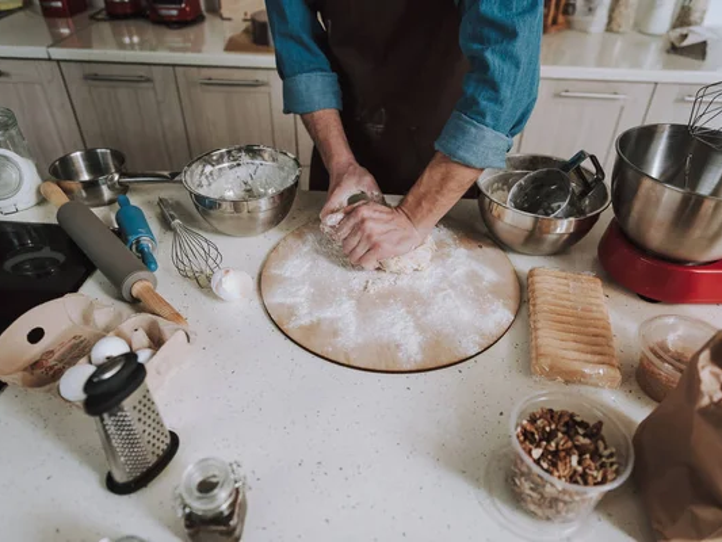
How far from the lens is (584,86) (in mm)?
1942

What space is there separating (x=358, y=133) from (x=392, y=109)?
0.35ft

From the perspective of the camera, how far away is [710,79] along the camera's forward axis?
74.9 inches

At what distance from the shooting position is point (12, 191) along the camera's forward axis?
3.61 feet

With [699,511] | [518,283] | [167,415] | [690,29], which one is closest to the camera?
[699,511]

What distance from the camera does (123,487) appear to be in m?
0.62

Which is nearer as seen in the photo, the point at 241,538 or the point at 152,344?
the point at 241,538

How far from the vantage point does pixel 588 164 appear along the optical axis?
6.55ft

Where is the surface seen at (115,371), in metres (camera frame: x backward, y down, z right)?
(-0.56, 0.11, -0.26)

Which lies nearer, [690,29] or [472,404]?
[472,404]

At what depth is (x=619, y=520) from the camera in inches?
24.0

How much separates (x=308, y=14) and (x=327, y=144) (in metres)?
0.28

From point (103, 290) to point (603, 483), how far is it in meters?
0.83

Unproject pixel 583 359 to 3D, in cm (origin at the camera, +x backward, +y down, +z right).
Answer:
(-76, 13, 32)

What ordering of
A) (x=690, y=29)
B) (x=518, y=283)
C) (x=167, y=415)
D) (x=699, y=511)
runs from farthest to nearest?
(x=690, y=29) → (x=518, y=283) → (x=167, y=415) → (x=699, y=511)

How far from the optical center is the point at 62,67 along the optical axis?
2.04 meters

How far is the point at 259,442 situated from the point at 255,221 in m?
0.47

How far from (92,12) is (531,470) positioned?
2624 millimetres

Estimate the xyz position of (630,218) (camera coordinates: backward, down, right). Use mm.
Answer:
(-858, -86, 445)

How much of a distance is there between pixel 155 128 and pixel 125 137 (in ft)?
0.49

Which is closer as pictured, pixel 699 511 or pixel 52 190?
pixel 699 511

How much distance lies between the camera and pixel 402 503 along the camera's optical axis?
62cm

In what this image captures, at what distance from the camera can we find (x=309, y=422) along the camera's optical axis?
709 mm
